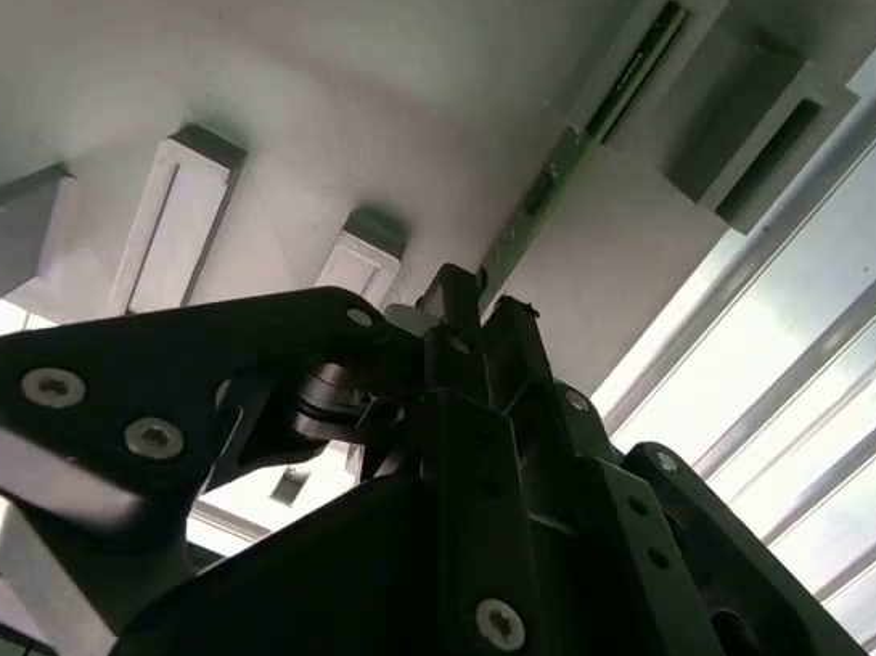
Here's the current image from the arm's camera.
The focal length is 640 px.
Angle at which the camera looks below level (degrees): 60
